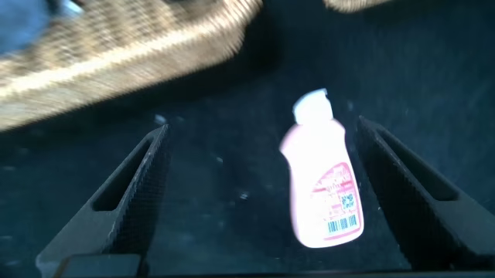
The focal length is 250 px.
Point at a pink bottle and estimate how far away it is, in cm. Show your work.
Pixel: (326, 200)
Edges: (303, 96), (332, 245)
Size in the image = sqrt((332 - 303)**2 + (245 - 96)**2) = 152 px
Real size ~ 11.4 cm
Depth = focal length * real size / size in the image = 250 * 11.4 / 152 = 18.8 cm
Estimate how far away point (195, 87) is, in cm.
20.1
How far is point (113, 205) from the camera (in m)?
0.089
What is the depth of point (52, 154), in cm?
18.8
